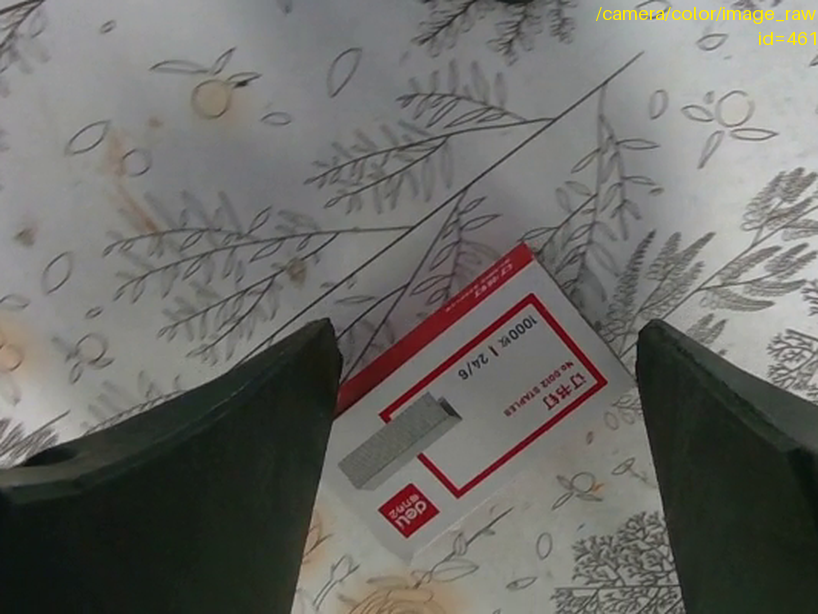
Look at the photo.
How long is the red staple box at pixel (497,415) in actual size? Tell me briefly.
74 mm, roughly.

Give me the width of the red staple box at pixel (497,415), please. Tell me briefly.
About 43 mm across.

